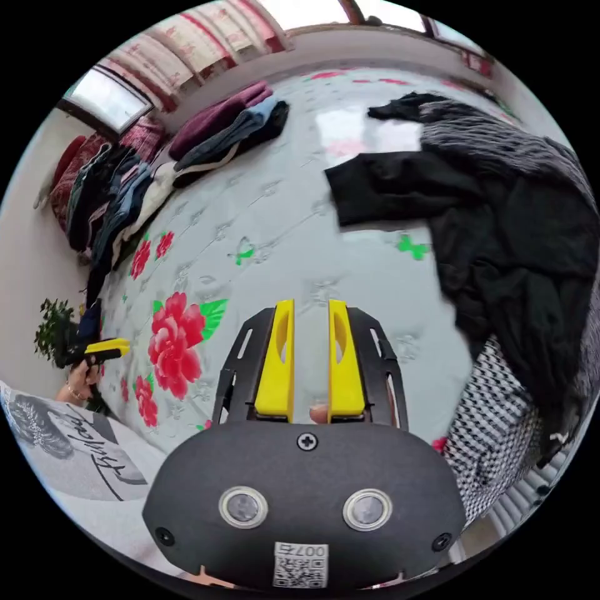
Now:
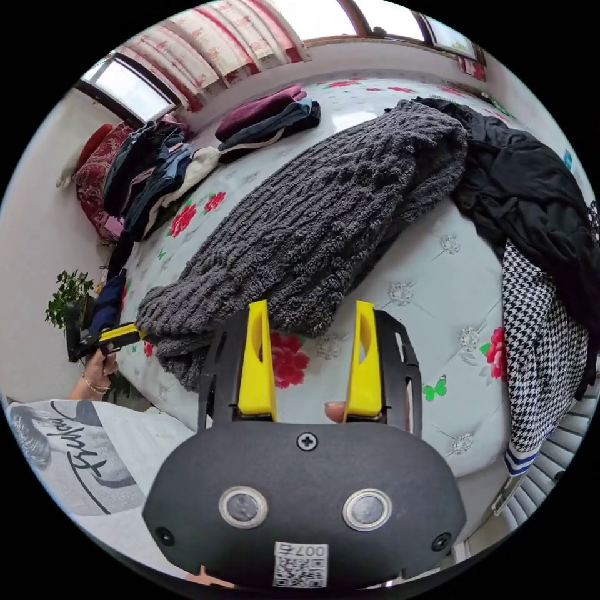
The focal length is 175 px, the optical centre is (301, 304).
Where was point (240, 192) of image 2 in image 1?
[184, 237]
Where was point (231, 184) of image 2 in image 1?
[180, 221]
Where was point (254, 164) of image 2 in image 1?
[202, 197]
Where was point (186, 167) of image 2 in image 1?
[144, 192]
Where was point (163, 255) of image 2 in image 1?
[127, 297]
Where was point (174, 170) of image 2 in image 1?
[128, 203]
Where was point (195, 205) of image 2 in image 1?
[150, 243]
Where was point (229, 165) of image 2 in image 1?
[184, 190]
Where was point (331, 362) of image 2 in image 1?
hidden
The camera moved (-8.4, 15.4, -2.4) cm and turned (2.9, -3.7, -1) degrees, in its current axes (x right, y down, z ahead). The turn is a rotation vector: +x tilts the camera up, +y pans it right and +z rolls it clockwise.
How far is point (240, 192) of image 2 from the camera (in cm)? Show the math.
In image 1: (184, 237)
Lens distortion: too large to triangulate
Estimated depth ≈ 38.3 cm
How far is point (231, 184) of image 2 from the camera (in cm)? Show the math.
In image 1: (180, 221)
Lens distortion: too large to triangulate
Estimated depth ≈ 41.6 cm
